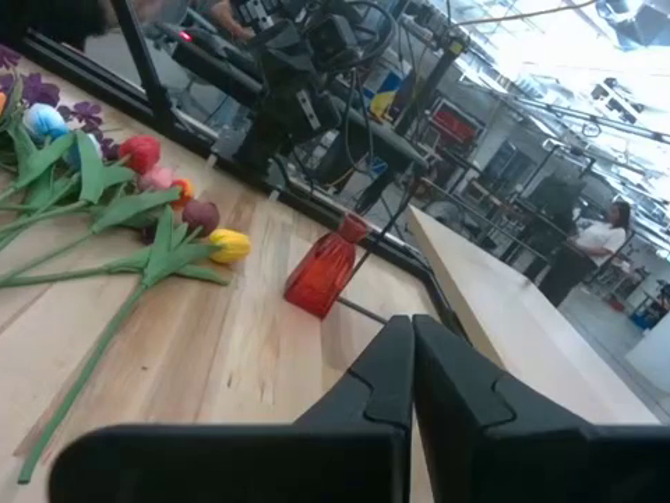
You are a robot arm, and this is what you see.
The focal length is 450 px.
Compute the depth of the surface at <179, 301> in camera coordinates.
Approximately 390 mm

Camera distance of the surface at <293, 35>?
Approximately 519 mm

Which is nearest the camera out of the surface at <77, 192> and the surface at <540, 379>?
The surface at <540, 379>

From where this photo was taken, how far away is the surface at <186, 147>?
Approximately 707 mm

